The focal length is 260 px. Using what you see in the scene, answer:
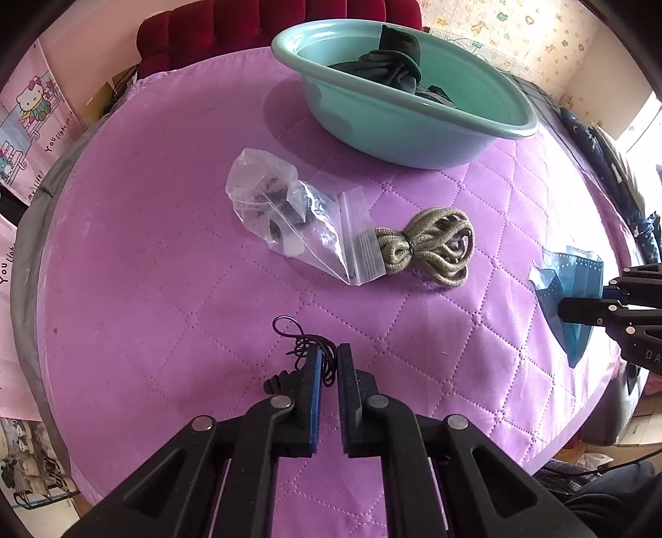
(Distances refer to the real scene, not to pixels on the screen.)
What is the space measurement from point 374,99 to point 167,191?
19.0cm

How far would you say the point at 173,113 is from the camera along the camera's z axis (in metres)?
0.225

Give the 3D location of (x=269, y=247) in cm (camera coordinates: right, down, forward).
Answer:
(-4.2, -2.9, 18.1)

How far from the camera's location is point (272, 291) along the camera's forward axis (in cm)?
17.2

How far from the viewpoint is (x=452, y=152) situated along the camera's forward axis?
6.75 inches

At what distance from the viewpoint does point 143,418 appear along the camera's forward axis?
13.4cm

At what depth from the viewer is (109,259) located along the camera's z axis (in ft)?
0.543

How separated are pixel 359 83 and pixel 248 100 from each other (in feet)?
0.646

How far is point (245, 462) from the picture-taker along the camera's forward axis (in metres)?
0.051

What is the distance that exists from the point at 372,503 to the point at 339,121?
0.968 feet

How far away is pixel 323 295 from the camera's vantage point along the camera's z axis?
174 millimetres

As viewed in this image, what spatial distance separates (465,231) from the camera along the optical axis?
16.4 cm

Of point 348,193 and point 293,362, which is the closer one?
point 293,362

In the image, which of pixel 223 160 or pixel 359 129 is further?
pixel 223 160

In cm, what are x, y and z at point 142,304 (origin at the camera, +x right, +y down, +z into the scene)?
(-14.2, 1.4, 15.9)

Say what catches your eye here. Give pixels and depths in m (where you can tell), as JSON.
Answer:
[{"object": "clear zip bag", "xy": [298, 215]}, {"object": "mask", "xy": [570, 272]}, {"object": "purple quilted tabletop", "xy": [165, 269], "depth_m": 0.169}, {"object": "teal basin", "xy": [413, 140], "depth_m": 0.161}, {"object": "dark folded umbrella", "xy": [612, 165]}, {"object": "red chair", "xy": [248, 25]}]

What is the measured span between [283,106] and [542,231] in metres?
0.326

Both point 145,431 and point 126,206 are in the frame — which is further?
point 126,206
